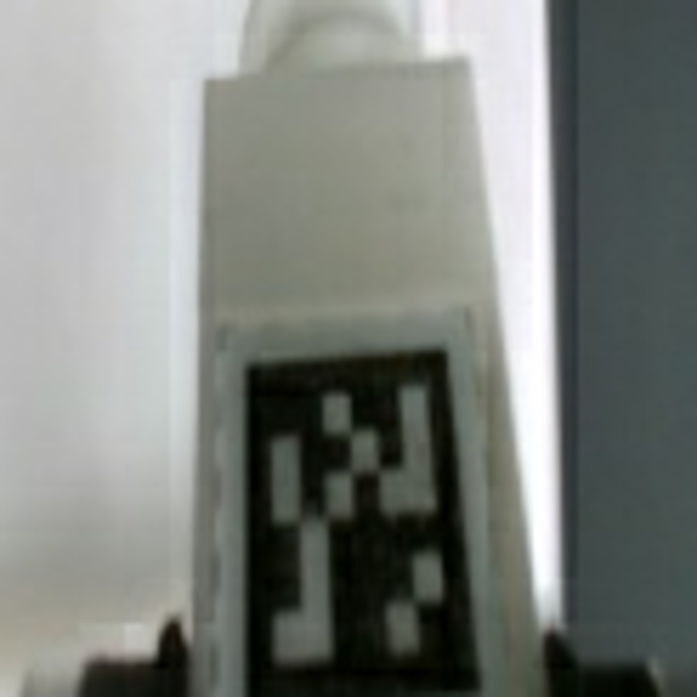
pixel (450, 19) distance to camera:
19.3 centimetres
lens-to-pixel (70, 382) distance:
23.1 centimetres
pixel (65, 65) camera depth:
20.6 centimetres
